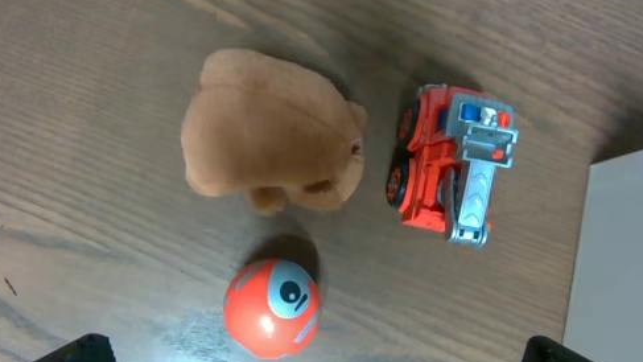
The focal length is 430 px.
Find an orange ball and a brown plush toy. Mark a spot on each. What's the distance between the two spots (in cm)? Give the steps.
Orange ball: at (271, 307), depth ~ 23.5 cm
Brown plush toy: at (273, 126), depth ~ 21.4 cm
Offset in the image plane ~ 9.5 cm
Depth offset = 23.5 - 21.4 = 2.1 cm
Total distance = sqrt(offset in the image plane**2 + depth offset**2) = sqrt(9.5**2 + 2.1**2) = 9.7 cm
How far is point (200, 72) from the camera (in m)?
0.304
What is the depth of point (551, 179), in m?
0.315
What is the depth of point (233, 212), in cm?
29.5
